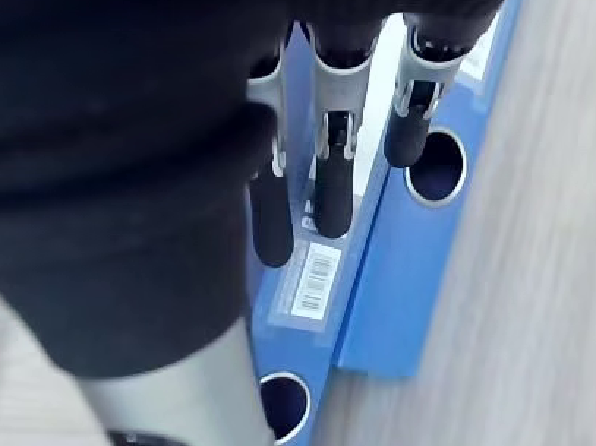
Kindly provide the distance between the point at (x=369, y=233) and the white barcode sticker at (x=312, y=282). In cm, please. It may not be in the frame, in which case answer "none". Answer: The distance separating the point at (x=369, y=233) and the white barcode sticker at (x=312, y=282) is roughly 3.0 centimetres.
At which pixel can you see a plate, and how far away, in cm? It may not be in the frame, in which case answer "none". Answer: none
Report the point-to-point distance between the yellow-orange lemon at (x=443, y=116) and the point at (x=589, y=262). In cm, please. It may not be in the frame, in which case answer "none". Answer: none
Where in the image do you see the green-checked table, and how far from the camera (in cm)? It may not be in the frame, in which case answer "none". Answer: none
Range to the point at (x=123, y=53) (cm)? Answer: The distance between the camera and the point at (x=123, y=53) comes out to 4.3 centimetres.
Estimate, in the real 3D scene, the distance from the point at (x=334, y=152) to the point at (x=362, y=334). In cm, please. Answer: The point at (x=362, y=334) lies at a distance from the point at (x=334, y=152) of about 7.5 centimetres.
